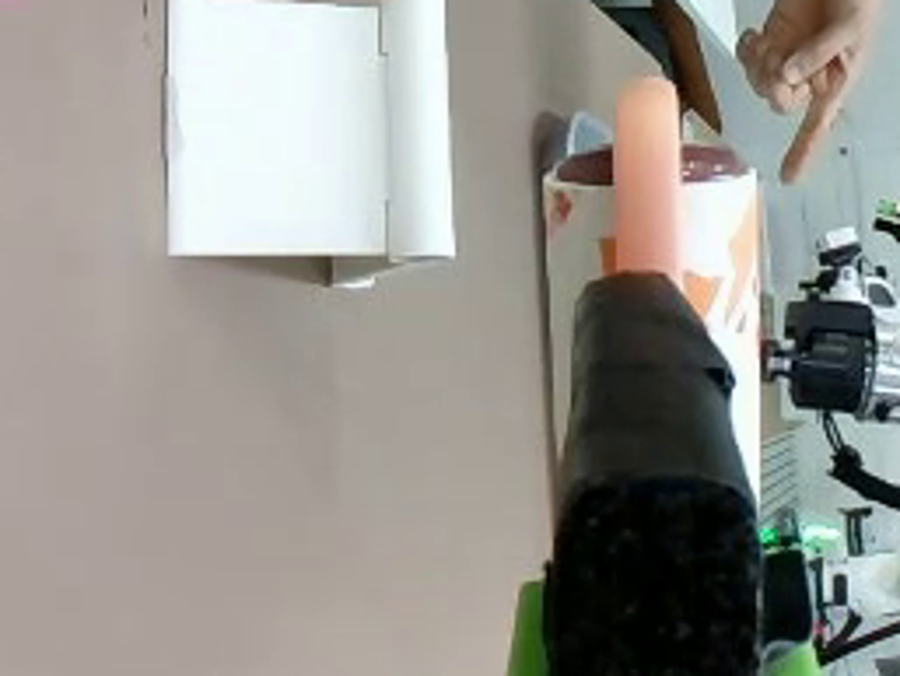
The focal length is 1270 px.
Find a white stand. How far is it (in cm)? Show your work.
Pixel: (306, 113)
Endpoints: (166, 144), (446, 136)
Size in pixels = √((446 − 166)² + (144 − 136)²) = 280 px
Physical size ≈ 10.8 cm
Distance = focal length × physical size / size in pixels = 1270 × 10.8 / 280 = 49.0 cm
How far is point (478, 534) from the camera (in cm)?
72.2
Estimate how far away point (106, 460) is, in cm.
41.5
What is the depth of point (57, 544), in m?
0.383
